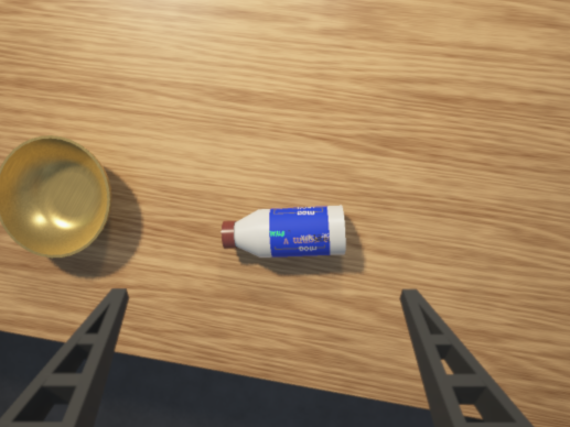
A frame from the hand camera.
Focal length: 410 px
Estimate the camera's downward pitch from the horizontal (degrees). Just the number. 83
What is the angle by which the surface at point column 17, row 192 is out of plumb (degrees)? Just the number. 32
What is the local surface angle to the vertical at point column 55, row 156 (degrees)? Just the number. 45
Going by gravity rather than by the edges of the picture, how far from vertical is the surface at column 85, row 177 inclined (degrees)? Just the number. 87
